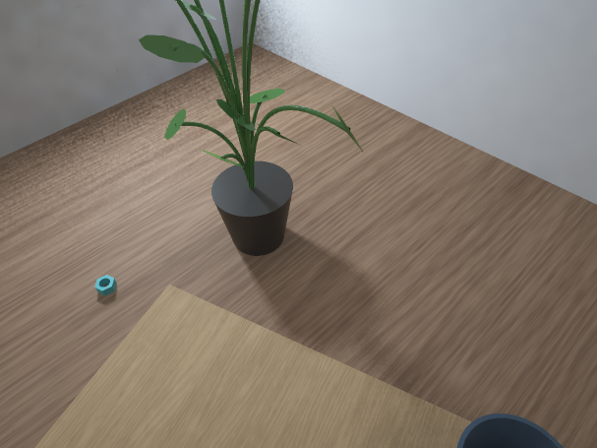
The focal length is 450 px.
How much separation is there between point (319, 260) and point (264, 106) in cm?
33.1

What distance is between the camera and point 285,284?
19.65 inches

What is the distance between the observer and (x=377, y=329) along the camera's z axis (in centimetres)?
46.0

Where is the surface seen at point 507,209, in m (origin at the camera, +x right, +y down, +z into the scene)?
(0.257, -0.018, 0.570)

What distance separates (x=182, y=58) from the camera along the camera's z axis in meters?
0.33

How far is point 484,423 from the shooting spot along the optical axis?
0.30 meters

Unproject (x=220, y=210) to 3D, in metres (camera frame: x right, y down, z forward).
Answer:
(-0.083, -0.015, 0.472)

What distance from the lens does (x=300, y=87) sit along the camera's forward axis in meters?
0.78

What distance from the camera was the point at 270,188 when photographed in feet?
1.60

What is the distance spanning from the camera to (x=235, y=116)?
413 millimetres

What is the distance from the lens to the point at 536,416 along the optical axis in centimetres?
40.0

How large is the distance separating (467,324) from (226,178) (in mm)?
295

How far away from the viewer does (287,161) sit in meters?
0.64

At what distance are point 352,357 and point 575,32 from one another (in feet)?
1.35

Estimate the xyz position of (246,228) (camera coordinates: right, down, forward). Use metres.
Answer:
(-0.057, 0.005, 0.479)
